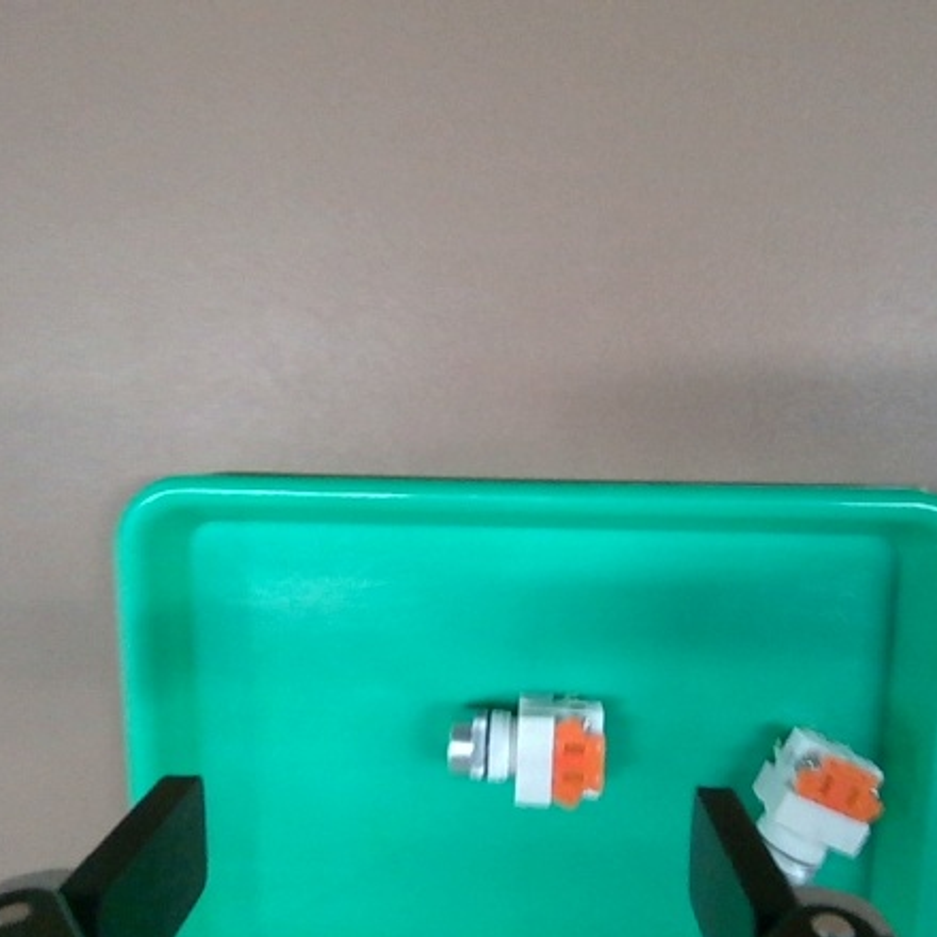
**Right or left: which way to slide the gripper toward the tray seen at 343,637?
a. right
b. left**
b. left

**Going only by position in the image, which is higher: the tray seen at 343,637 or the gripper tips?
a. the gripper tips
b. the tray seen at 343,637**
b. the tray seen at 343,637

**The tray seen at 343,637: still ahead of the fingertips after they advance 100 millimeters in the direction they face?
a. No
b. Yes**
b. Yes

